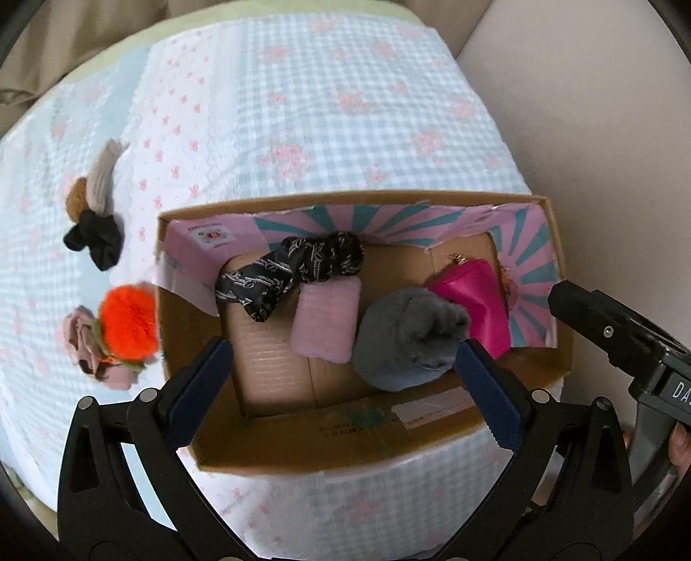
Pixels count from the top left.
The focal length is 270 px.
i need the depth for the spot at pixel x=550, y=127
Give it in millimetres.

approx. 330 millimetres

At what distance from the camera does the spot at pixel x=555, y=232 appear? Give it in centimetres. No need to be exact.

approx. 18 centimetres

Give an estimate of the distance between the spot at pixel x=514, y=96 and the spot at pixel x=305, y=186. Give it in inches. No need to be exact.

approx. 20 inches

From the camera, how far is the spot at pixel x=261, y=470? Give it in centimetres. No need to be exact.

approx. 11 centimetres

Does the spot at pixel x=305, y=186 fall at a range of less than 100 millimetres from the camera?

no

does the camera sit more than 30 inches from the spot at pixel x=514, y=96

no

